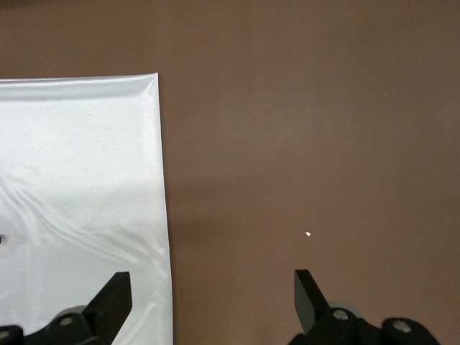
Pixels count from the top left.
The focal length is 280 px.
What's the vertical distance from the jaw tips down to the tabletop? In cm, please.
43.3
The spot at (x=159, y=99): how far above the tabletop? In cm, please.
0.0
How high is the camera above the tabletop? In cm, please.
59.2
